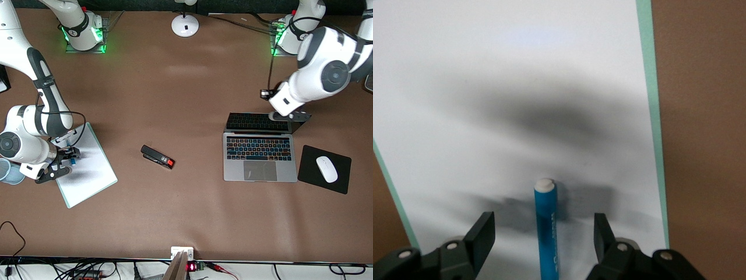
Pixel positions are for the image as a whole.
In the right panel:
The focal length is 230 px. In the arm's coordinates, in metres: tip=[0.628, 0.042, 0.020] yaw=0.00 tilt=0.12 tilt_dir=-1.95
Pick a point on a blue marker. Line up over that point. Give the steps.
Blue marker: at (546, 228)
Going straight down, the gripper lands at: (546, 217)
Offset right in the picture ≈ 0.000 m
Offset up in the picture ≈ -0.010 m
Picture right, in the arm's axes = (cos(yaw), sin(yaw)) = (cos(0.00), sin(0.00)) = (1.000, 0.000)
Picture up, in the arm's axes = (-sin(yaw), cos(yaw)) = (0.000, 1.000)
Move = offset right × picture right + offset up × picture up = 0.000 × (1.000, 0.000) + (-0.010) × (0.000, 1.000) = (0.000, -0.010) m
Goal = tip + move = (0.628, 0.042) + (0.000, -0.010) = (0.628, 0.032) m
Length of the move = √(0.000² + (-0.010)²) = 0.010 m
Lined up before the move (within 0.02 m)? 0.010 < 0.02, so yes
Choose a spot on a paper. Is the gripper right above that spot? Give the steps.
Paper: at (519, 88)
Going straight down, the gripper lands at: (546, 217)
Offset right in the picture ≈ -0.018 m
Offset up in the picture ≈ 0.096 m
Picture right, in the arm's axes = (cos(yaw), sin(yaw)) = (cos(0.00), sin(0.00)) = (1.000, 0.000)
Picture up, in the arm's axes = (-sin(yaw), cos(yaw)) = (0.000, 1.000)
Move = offset right × picture right + offset up × picture up = -0.018 × (1.000, 0.000) + 0.096 × (0.000, 1.000) = (-0.018, 0.096) m
Goal = tip + move = (0.628, 0.042) + (-0.018, 0.096) = (0.610, 0.138) m
Length of the move = √((-0.018)² + 0.096²) = 0.098 m
Lined up (within 0.02 m)? 0.098 ≥ 0.02, so no
